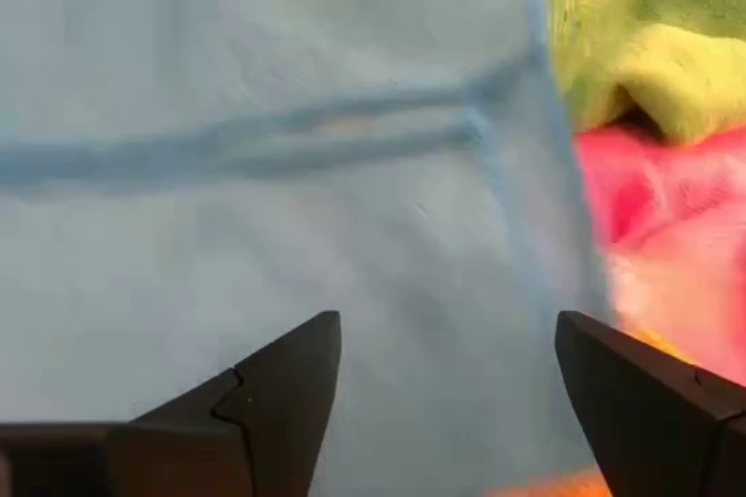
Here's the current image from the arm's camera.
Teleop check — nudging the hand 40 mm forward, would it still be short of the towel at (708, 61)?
yes

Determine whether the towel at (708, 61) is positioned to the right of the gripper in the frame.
yes

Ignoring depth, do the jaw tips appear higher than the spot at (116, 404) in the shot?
yes

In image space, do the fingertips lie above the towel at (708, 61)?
no

